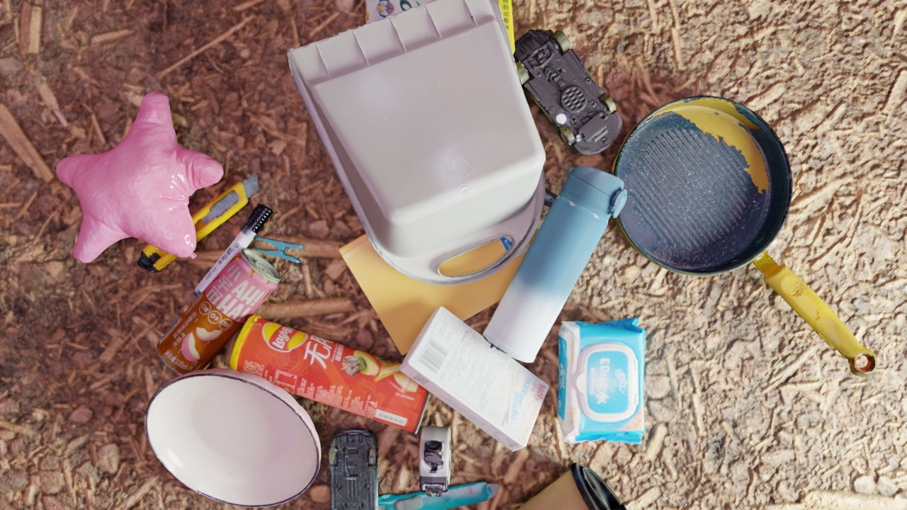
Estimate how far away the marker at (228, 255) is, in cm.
74.2
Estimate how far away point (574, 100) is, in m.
0.703
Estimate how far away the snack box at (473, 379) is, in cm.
70.8
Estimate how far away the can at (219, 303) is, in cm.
72.2
